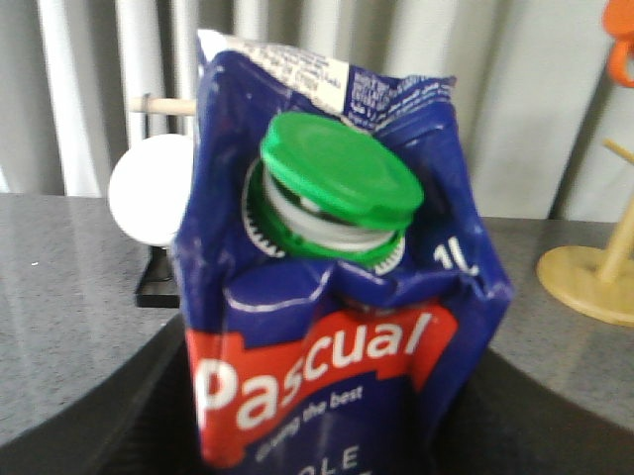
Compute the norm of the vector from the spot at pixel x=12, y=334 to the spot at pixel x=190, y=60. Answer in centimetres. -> 31.7 cm.
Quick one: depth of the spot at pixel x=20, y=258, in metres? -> 0.514 m.
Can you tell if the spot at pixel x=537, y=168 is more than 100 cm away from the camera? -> No.
